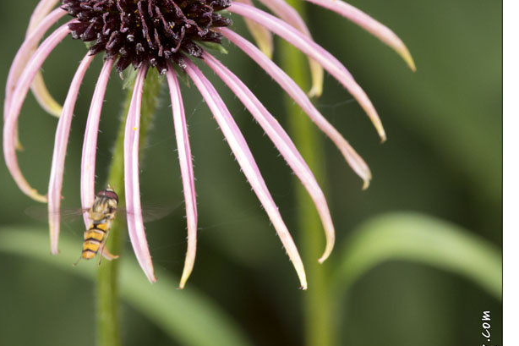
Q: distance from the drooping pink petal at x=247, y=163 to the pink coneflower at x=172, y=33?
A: ~0.023 m.
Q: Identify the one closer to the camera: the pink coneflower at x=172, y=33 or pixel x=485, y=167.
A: The pink coneflower at x=172, y=33.
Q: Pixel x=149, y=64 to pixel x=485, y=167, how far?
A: ~0.120 m.
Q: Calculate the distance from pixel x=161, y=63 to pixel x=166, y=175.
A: ~0.084 m.
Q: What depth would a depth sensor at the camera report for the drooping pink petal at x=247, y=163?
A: ~0.170 m.
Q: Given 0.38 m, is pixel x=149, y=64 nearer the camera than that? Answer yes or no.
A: Yes.
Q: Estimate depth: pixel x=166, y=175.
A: ~0.263 m.
